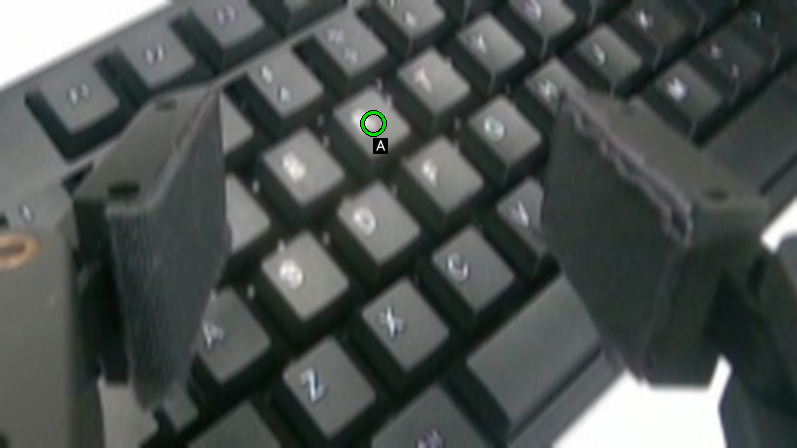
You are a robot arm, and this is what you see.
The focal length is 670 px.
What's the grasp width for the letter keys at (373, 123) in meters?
0.015 meters
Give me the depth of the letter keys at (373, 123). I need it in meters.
0.144 meters
